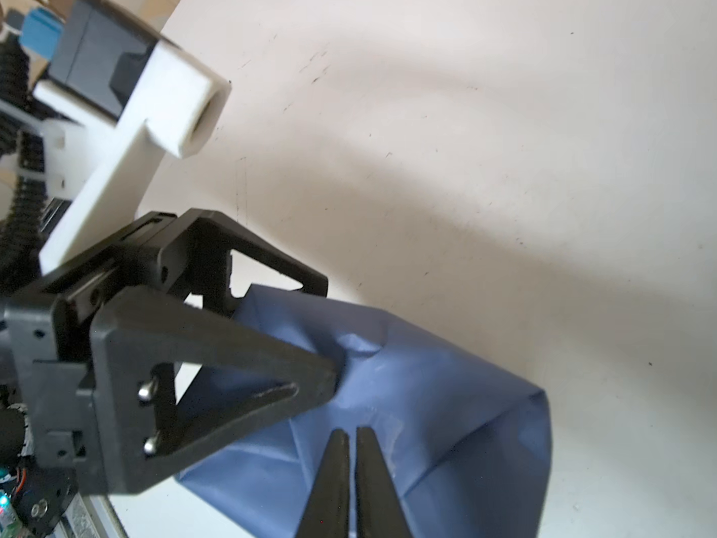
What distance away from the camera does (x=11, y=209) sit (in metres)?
0.125

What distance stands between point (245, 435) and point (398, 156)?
23.7 cm

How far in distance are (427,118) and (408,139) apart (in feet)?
0.076

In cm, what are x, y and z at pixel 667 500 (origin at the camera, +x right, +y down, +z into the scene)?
(16.6, 11.6, 19.5)

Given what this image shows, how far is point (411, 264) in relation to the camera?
10.57 inches

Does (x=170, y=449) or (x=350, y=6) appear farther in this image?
(x=350, y=6)

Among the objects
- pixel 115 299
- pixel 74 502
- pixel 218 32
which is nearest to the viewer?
pixel 115 299

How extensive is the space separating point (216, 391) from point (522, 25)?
1.133 feet

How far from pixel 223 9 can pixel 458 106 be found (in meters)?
0.377

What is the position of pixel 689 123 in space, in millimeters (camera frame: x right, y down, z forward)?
(220, -91, 231)

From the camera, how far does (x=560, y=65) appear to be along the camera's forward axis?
0.269 meters

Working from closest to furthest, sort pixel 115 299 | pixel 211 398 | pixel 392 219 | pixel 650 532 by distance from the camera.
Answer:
pixel 115 299, pixel 211 398, pixel 650 532, pixel 392 219

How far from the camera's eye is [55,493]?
0.326m

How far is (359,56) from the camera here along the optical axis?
1.118 ft

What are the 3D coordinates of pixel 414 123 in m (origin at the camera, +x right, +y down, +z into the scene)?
(0.049, -0.121, 0.299)

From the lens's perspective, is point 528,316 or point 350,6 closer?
point 528,316

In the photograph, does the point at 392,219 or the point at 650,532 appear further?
the point at 392,219

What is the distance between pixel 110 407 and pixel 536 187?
0.273m

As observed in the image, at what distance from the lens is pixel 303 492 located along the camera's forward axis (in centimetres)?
12.5

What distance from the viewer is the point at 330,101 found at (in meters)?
0.338

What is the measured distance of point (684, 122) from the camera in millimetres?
232

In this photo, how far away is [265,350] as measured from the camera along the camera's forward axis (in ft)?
0.401

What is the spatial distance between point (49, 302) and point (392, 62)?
1.058ft
